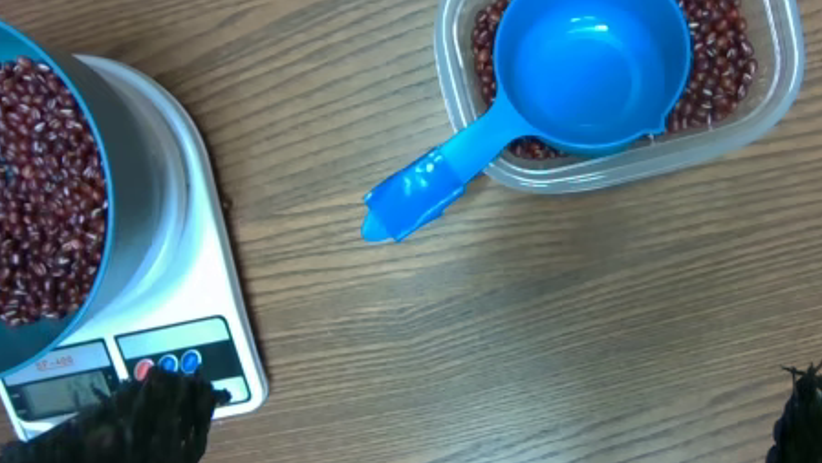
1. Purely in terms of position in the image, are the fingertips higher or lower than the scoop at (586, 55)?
lower
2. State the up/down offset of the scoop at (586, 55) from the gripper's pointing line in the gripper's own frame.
up 7 mm
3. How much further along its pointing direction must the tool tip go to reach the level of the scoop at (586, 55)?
about 236 mm
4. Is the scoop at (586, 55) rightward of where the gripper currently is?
yes
